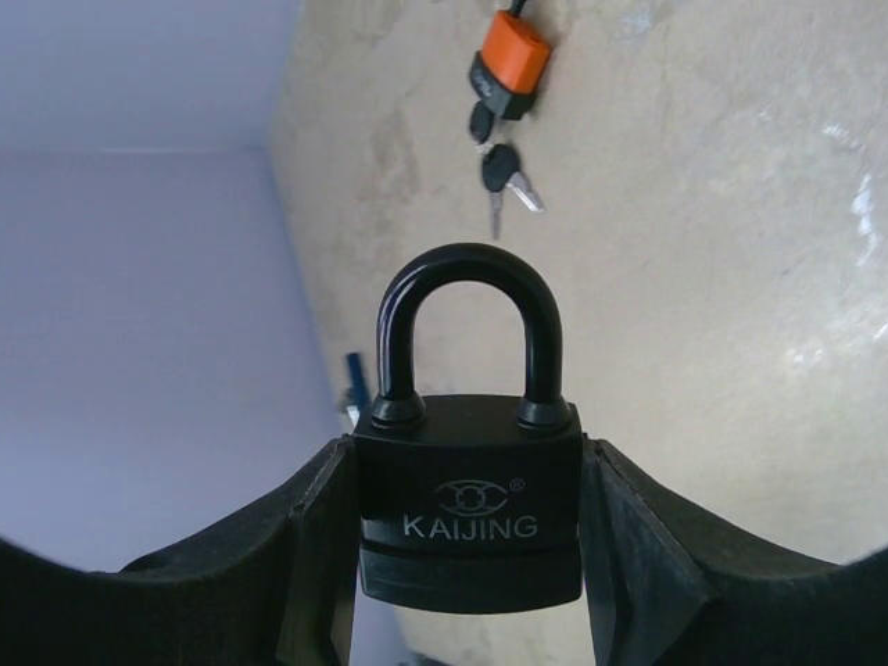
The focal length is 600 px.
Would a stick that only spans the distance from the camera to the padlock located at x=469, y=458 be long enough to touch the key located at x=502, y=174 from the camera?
no

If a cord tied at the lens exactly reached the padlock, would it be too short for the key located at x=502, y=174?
yes

